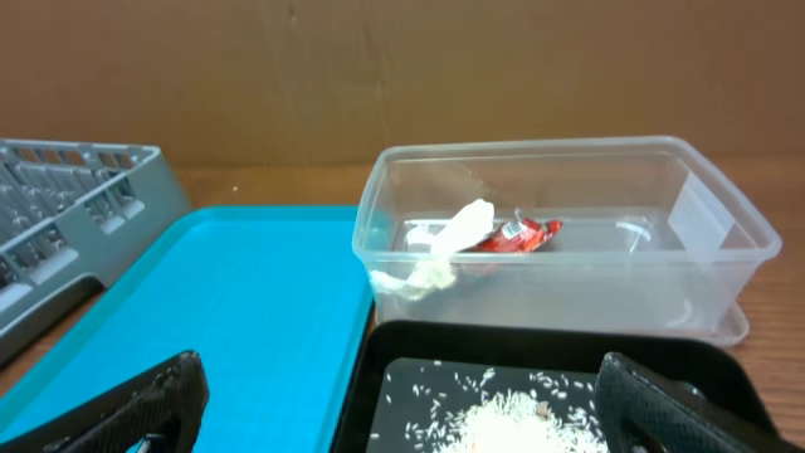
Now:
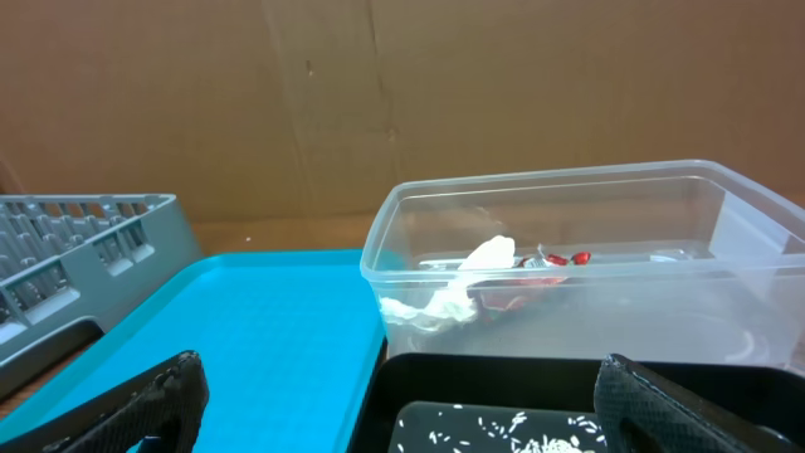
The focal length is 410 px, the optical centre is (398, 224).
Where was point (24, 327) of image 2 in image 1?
[29, 288]
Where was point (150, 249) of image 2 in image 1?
[140, 205]
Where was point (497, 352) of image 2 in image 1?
[473, 317]
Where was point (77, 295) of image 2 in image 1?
[75, 254]
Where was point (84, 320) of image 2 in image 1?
[85, 277]
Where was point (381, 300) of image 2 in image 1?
[371, 272]
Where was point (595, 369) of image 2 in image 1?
[555, 337]
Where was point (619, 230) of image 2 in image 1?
[591, 197]
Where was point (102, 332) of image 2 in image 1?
[104, 287]
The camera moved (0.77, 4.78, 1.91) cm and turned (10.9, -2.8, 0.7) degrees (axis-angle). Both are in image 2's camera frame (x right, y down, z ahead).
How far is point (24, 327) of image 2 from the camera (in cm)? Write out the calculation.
Match in image 1: (29, 288)
Lens distortion: small
Without the rotation = (29, 288) rotated by (-10.9, 2.8, -0.7) degrees = (48, 371)
Shift in y = 371 − 327 = 44 px
Pixels from centre = 371 − 224 = 147 px
Depth = (focal length × move down − pixels from centre × move ahead) ÷ shift = (410 × 4.78 − 147 × 1.91) ÷ 44 = (1959.8 − 280.77) ÷ 44 = 1679.03 ÷ 44 = 38.2 cm
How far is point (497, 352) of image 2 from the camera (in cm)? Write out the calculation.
Match in image 1: (473, 317)
Lens distortion: small
Without the rotation = (473, 317) rotated by (-10.9, 2.8, -0.7) degrees = (501, 404)
Shift in y = 404 − 352 = 52 px
Pixels from centre = 404 − 224 = 180 px
Depth = (focal length × move down − pixels from centre × move ahead) ÷ shift = (410 × 4.78 − 180 × 1.91) ÷ 52 = (1959.8 − 343.8) ÷ 52 = 1616 ÷ 52 = 31.1 cm
